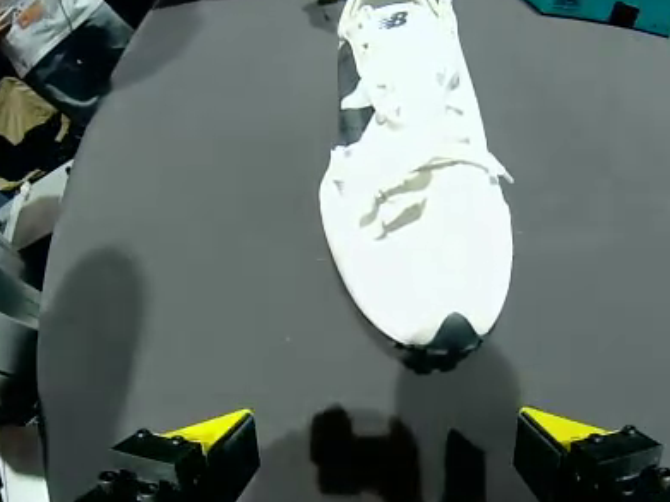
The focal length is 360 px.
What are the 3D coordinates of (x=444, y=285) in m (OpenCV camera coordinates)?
(0.047, 0.014, 0.151)

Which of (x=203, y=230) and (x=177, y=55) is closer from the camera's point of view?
(x=203, y=230)

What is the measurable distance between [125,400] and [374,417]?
17.7cm

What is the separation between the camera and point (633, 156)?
0.238m

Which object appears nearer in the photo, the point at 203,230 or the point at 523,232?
the point at 523,232

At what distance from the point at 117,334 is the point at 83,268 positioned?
88mm

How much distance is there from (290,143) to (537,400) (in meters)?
0.260

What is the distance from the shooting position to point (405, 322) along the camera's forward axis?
163 millimetres

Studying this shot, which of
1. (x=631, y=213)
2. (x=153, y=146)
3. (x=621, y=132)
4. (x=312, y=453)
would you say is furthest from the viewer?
(x=153, y=146)

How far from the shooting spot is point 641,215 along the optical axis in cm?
21.3

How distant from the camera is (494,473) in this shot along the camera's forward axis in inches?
6.29

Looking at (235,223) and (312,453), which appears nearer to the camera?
(312,453)

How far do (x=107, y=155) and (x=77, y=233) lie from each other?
98mm

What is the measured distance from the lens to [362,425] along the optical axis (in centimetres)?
18.6

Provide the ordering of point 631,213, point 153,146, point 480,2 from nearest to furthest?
1. point 631,213
2. point 153,146
3. point 480,2

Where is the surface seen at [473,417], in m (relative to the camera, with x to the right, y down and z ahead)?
(0.076, 0.093, 0.177)

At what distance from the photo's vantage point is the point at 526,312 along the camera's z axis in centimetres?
19.9

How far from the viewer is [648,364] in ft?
0.540

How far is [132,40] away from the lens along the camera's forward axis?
0.492 m

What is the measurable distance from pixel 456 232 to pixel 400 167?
0.134 feet

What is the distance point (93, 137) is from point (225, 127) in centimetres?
20.9

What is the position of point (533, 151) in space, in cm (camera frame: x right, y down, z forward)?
(15.5, -8.4, 25.3)

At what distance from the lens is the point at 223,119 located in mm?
321
